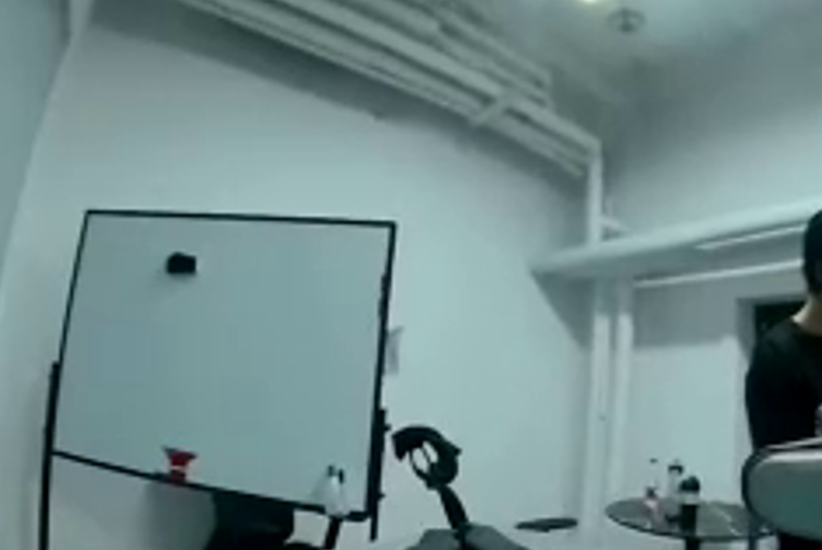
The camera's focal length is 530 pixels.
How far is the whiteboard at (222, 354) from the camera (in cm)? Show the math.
True size ≈ 86.7 cm
Edges: (209, 487), (236, 218)
Size in the image = √((236 − 209)² + (487 − 218)²) = 270 px
Depth = focal length × true size / size in the image = 530 × 86.7 / 270 = 170.2 cm
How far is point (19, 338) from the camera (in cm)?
175.4
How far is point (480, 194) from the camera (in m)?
3.199
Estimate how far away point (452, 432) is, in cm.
285.4
